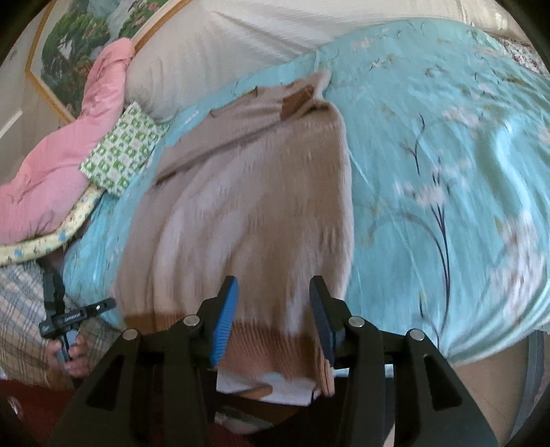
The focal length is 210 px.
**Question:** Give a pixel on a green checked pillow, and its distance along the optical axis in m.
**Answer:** (x=120, y=151), 0.563 metres

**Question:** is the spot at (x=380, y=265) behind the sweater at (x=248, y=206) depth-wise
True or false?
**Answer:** false

